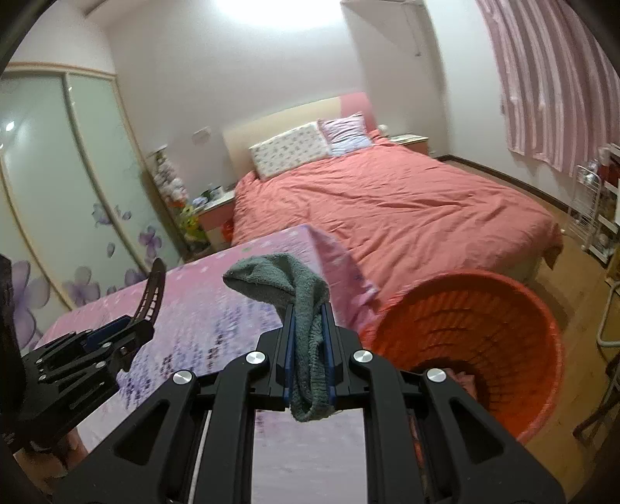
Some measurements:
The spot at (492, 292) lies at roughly 0.27 metres from the camera.
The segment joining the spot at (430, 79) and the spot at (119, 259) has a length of 3.55 metres.
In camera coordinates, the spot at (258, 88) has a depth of 1.82 metres.
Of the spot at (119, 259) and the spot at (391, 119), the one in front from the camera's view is the spot at (119, 259).
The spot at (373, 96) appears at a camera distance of 2.06 metres.
